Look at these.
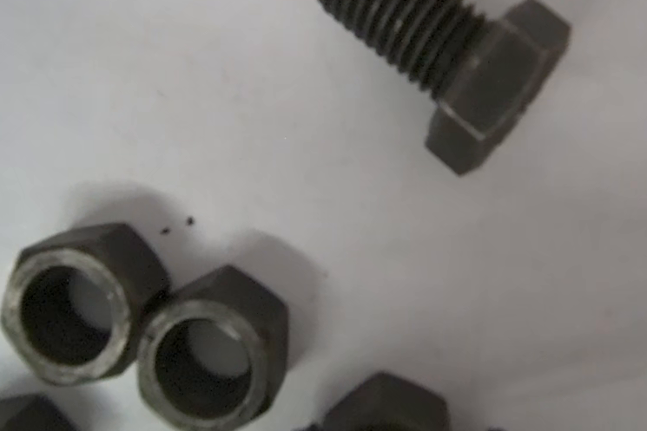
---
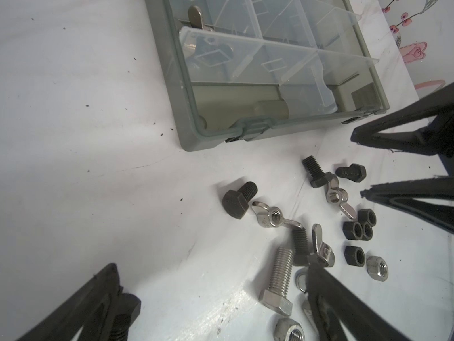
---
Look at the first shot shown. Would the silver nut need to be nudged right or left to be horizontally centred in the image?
Right

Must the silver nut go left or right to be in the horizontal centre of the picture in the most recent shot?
Left

